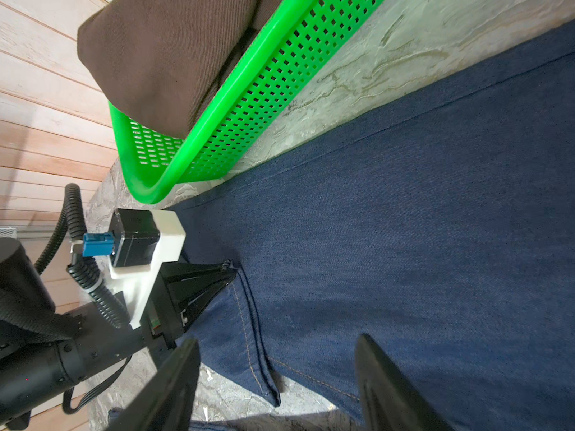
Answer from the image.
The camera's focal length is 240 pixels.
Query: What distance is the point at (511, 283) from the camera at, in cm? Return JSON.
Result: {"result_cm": 14.9}
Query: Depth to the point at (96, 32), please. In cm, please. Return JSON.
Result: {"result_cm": 20.9}
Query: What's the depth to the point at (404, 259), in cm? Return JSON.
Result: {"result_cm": 18.3}
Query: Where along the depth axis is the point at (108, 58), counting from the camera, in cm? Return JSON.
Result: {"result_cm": 21.8}
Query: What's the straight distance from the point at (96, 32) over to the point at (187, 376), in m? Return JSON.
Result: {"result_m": 0.283}
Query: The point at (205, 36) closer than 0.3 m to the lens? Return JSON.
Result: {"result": true}
